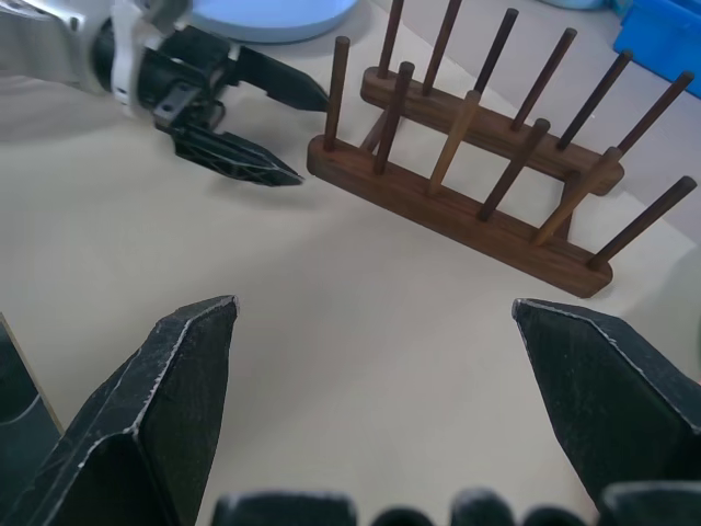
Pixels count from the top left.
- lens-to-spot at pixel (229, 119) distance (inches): 12.6
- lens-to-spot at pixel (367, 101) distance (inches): 14.2
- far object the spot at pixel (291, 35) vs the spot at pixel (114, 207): spot at pixel (291, 35)
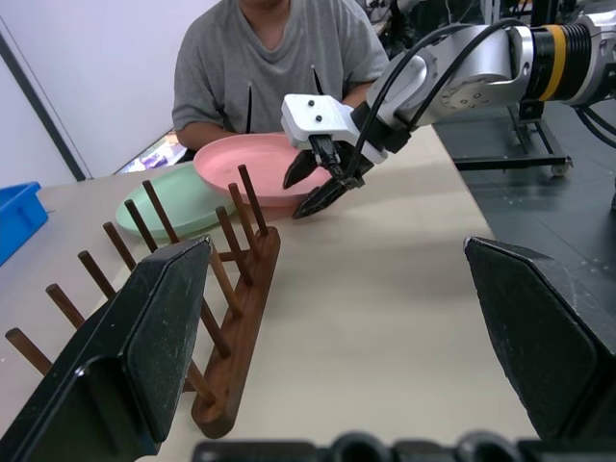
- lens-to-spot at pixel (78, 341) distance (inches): 2.5
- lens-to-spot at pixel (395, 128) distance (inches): 14.3
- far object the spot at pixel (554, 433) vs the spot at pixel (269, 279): spot at pixel (269, 279)
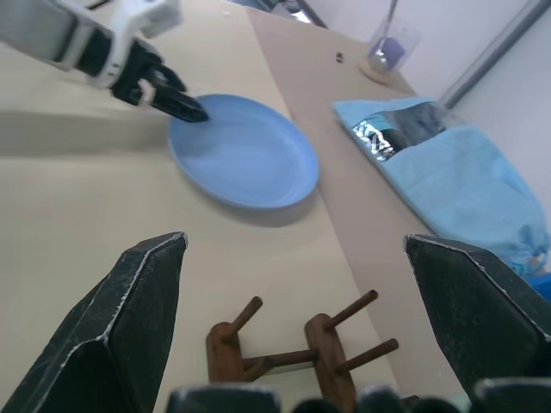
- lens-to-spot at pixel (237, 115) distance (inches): 18.4
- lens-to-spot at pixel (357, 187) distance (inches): 19.7
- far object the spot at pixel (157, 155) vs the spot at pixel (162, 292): spot at pixel (157, 155)
